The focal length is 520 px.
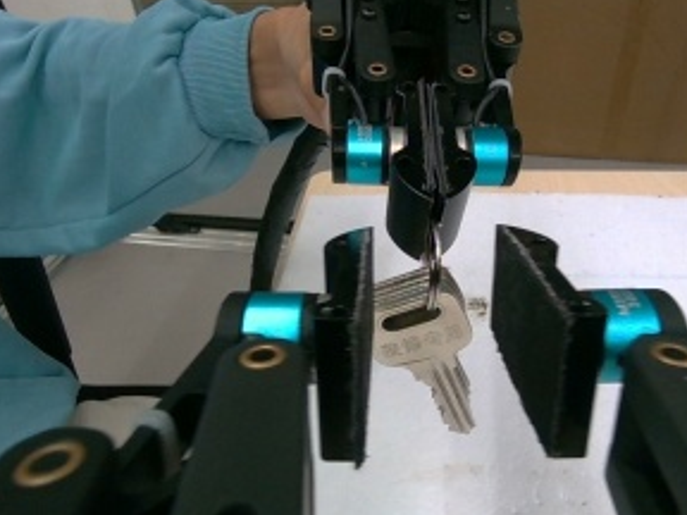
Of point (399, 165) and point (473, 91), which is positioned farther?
point (473, 91)

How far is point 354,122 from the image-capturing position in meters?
0.136

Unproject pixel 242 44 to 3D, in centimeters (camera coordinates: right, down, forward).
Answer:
(-5.5, -11.7, 28.7)

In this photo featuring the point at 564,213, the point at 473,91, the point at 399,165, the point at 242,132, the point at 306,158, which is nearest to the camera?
the point at 399,165

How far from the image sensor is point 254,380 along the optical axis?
0.067 meters

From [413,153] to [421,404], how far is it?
0.856ft

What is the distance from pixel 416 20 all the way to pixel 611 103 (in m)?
1.982

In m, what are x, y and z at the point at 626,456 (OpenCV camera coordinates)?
(0.041, 0.029, 0.072)

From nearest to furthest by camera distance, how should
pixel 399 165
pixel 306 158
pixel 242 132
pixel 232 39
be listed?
1. pixel 399 165
2. pixel 232 39
3. pixel 242 132
4. pixel 306 158

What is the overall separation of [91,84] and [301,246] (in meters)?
0.235

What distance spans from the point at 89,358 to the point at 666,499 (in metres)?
1.586

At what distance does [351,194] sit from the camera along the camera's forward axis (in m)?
0.578

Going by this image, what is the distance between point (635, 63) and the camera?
1737 mm

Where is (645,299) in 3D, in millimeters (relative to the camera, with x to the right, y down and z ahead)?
(49, 7, 80)

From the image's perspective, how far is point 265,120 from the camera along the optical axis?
0.310 metres

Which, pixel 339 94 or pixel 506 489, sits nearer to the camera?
pixel 339 94

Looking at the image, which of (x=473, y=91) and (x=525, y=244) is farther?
(x=473, y=91)

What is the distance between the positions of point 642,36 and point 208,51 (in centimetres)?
188.0

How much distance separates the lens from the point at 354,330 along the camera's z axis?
78mm

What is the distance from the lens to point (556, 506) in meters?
0.286

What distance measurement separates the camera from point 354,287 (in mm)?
85

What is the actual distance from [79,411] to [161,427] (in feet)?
1.642

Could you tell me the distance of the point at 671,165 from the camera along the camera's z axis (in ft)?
6.328
